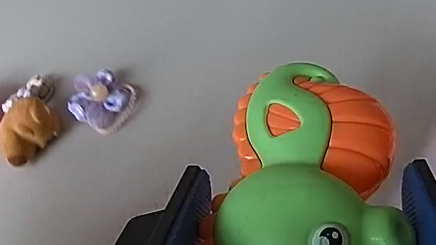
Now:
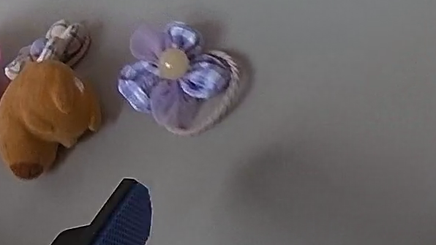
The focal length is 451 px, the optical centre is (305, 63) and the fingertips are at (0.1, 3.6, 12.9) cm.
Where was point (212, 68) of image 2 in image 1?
[121, 93]
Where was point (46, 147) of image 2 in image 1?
[29, 145]
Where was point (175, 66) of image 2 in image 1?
[100, 94]
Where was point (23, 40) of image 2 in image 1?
[11, 89]
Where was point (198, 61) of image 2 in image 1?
[113, 90]
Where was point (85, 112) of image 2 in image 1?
[51, 124]
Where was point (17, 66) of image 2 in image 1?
[10, 103]
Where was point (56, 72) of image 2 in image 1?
[33, 102]
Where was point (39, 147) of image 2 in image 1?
[25, 145]
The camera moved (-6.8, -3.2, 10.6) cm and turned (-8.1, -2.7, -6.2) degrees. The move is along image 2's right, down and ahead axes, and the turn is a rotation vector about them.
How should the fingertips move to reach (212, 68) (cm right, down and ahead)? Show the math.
Same point in image 1: (121, 93)
Lens distortion: too large to triangulate
Estimated depth: about 16.3 cm
Right of the camera = (x - centre x) * depth / focal length = (212 - 305) * 16.3 / 451 = -3.4 cm
Down from the camera = (y - centre y) * depth / focal length = (68 - 63) * 16.3 / 451 = 0.2 cm
Offset = (right, down, depth) - fingertips = (-3.4, 0.2, 16.3) - (0.1, 3.6, 12.9) = (-3.5, -3.4, 3.4) cm
Between the fingers? no
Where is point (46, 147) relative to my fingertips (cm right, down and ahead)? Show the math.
Same point in image 1: (29, 145)
Lens distortion: significant, but it mostly cancels in the depth
Corrected for the turn = (29, 145) rotated by (8.1, 2.7, 6.2) degrees = (57, 51)
Parallax in y = 51 - 147 = -96 px
Pixels from centre = 51 - 63 = -12 px
Depth = (focal length * move down - pixels from centre * move ahead) / parallax = (451 * (-3.2) - (-12) * 10.6) / (-96) = (-1443.2 - (-127.2)) / (-96) = -1316 / (-96) = 13.7 cm
Right of the camera: about -9.1 cm
Down from the camera: about 2.9 cm
Offset = (right, down, depth) - fingertips = (-9.1, 2.9, 13.7) - (0.1, 3.6, 12.9) = (-9.2, -0.7, 0.8) cm
Between the fingers? no
